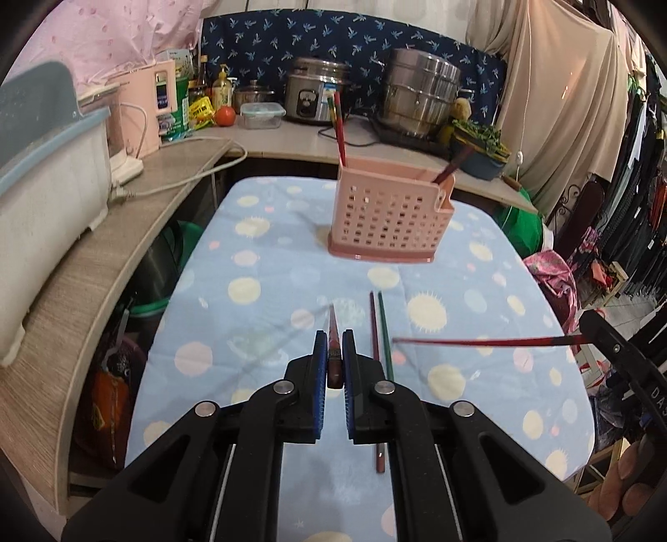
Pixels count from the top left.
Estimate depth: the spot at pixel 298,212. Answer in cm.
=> Around 47.5cm.
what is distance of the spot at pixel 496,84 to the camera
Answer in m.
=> 0.798m or so.
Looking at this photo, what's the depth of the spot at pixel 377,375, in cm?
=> Around 8.6cm.
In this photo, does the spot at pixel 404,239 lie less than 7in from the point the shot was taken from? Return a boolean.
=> false
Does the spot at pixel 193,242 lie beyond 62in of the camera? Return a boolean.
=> false
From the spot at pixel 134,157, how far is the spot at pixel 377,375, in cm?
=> That's roughly 69.9cm.
